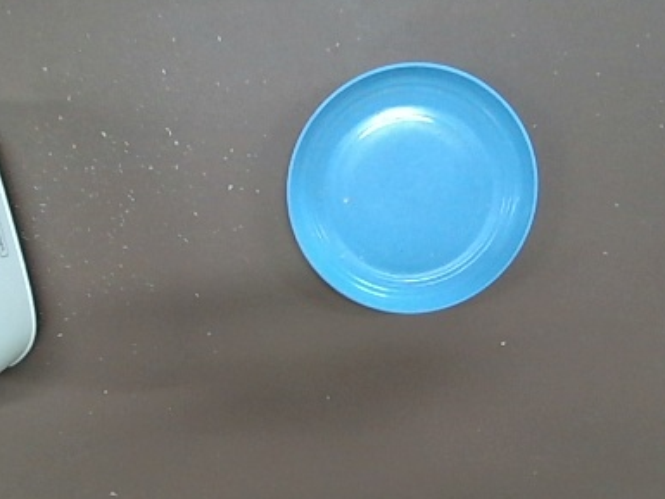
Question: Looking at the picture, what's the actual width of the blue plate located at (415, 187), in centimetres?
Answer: about 19.7 cm

